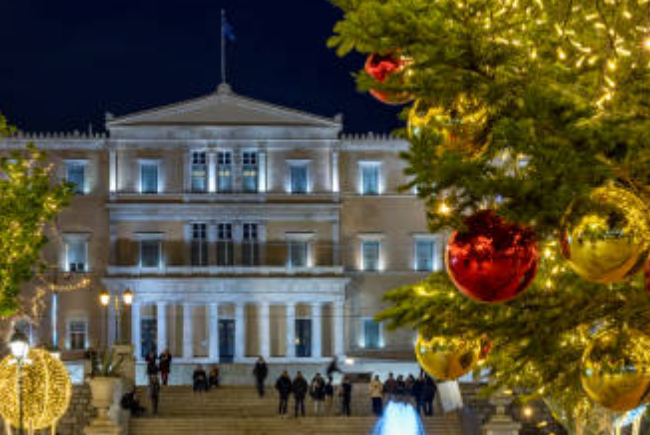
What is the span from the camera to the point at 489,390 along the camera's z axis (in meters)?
9.44

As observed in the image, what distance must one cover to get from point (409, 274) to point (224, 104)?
37.4 feet

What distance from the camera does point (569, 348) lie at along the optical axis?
28.8 ft

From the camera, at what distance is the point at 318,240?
2847 inches

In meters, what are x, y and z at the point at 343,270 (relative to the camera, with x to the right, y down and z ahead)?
(0.86, 2.39, 72.34)

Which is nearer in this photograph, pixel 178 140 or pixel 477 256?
pixel 477 256

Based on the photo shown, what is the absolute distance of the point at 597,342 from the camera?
8134mm

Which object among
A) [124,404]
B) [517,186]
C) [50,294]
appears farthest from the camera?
[50,294]

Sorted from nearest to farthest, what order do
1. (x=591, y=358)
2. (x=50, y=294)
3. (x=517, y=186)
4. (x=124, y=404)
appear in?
(x=517, y=186), (x=591, y=358), (x=124, y=404), (x=50, y=294)

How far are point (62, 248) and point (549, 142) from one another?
65659 mm

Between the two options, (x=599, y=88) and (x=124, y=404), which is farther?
(x=124, y=404)

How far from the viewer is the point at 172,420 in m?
44.7

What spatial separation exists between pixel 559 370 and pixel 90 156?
64.2 m

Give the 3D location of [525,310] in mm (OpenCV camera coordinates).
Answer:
(1051, 486, 8397)

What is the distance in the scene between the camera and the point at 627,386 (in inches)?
318

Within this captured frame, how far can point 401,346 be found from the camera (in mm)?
70870

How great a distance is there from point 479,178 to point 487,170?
89 mm

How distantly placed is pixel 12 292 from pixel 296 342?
137ft

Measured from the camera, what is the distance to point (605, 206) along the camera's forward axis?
21.8 ft

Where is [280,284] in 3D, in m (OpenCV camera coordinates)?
(-1.98, 2.94, 70.52)

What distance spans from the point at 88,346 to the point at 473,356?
61221mm

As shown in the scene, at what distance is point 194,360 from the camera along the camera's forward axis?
6910cm
